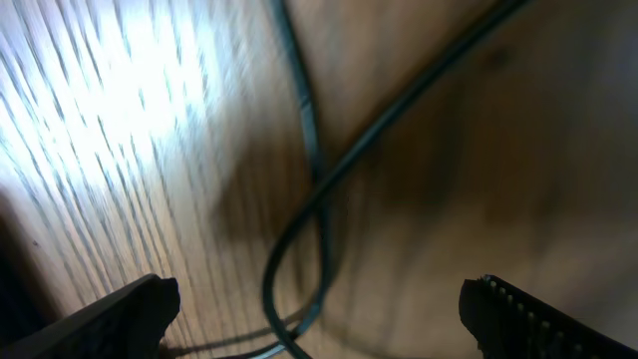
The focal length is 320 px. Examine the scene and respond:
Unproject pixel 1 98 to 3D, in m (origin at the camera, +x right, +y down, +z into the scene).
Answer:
(-0.089, -0.023, 0.089)

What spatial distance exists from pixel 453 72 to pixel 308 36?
44 millimetres

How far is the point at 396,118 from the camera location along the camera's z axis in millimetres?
101

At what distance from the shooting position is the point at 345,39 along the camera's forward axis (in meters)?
0.090

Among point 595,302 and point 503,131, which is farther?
point 595,302

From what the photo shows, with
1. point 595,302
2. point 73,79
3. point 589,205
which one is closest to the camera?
point 73,79

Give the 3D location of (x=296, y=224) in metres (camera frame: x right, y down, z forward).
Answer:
(-0.009, 0.016, 0.116)

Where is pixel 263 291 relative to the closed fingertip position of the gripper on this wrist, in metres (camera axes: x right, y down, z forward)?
(-0.022, 0.010, 0.033)

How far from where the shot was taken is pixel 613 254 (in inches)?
5.33

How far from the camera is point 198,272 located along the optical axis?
12.2cm

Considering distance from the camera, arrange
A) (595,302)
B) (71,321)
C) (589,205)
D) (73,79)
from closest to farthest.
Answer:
(71,321) → (73,79) → (589,205) → (595,302)

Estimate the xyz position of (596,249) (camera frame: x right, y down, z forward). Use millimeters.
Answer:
(114, 29, 133)

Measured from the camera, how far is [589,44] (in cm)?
9.6

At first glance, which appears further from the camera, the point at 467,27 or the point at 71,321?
the point at 467,27

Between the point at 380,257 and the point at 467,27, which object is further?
the point at 380,257

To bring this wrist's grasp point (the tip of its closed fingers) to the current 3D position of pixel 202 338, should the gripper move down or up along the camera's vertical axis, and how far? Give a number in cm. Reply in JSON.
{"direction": "down", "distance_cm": 3.4}

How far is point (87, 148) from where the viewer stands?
9.7 cm

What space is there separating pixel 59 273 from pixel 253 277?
0.070 m

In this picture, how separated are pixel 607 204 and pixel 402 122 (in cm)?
9.2

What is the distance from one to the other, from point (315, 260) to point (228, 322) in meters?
0.048

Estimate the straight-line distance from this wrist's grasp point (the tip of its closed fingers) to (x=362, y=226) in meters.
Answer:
0.033

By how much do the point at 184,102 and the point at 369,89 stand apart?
0.054m

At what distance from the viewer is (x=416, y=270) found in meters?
0.130

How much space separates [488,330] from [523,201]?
0.174ft

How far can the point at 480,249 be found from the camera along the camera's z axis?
12.8 centimetres

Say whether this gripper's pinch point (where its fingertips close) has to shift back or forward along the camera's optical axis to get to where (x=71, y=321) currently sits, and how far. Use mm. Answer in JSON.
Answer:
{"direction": "back", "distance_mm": 29}

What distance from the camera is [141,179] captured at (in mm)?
103
